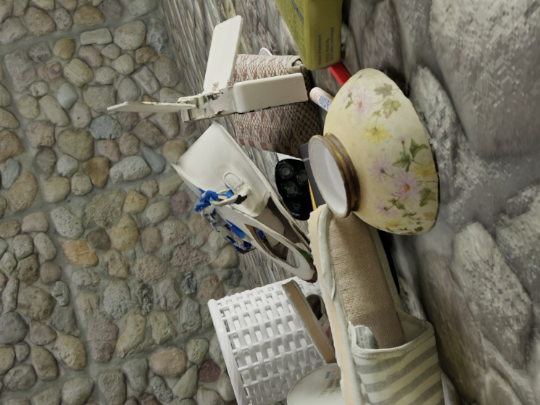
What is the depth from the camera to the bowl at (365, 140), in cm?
55.3
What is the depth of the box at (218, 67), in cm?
72.4
